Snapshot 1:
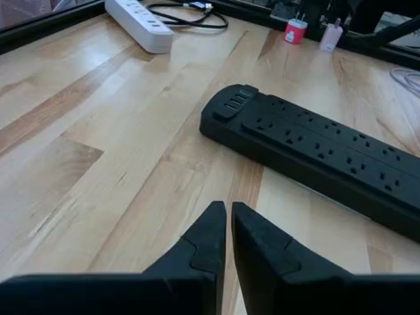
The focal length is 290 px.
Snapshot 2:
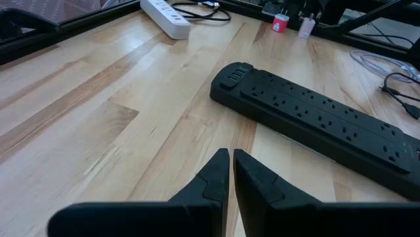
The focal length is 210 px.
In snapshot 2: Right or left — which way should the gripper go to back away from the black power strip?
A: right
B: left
B
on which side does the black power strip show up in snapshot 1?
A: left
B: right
B
